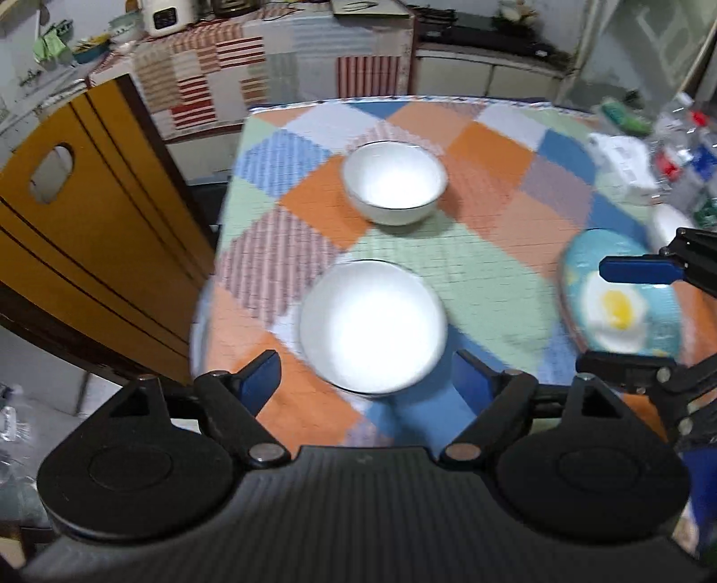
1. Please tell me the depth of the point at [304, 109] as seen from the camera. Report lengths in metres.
The depth is 0.537 m.
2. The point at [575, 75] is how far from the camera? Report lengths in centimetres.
Close to 95.5 cm.
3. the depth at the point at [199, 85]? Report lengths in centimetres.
103.9 cm, roughly.
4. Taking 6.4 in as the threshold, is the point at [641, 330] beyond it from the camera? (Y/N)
Y.
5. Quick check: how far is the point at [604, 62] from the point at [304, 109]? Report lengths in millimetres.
Estimated: 1231 mm.
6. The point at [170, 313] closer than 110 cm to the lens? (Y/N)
Y.
